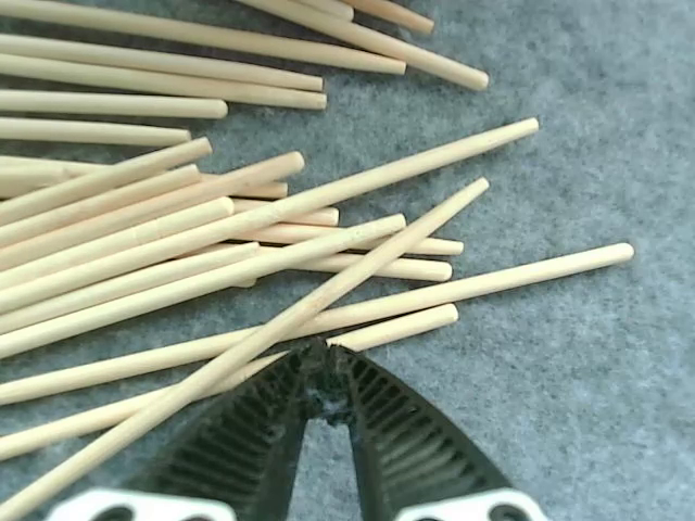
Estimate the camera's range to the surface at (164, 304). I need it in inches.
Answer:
5.1in
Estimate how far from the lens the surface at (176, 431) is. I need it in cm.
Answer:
13.1cm
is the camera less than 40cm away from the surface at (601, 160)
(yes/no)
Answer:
Yes
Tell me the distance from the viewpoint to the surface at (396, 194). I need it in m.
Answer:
0.147m
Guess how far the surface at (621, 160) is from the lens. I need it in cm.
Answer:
15.7cm
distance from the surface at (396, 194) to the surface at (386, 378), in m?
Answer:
0.061m
